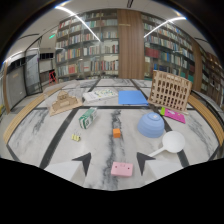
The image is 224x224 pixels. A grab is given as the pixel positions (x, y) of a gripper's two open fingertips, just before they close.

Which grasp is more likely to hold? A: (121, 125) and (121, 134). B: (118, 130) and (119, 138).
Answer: B

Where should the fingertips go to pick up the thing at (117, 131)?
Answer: [[111, 134], [122, 134]]

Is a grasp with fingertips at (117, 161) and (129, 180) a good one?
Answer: Yes

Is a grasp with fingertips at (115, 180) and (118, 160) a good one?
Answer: Yes

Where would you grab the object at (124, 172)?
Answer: [[120, 179], [123, 162]]

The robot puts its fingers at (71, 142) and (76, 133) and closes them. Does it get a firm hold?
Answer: Yes

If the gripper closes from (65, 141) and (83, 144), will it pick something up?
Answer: No

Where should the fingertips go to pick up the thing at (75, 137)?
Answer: [[73, 141], [78, 135]]

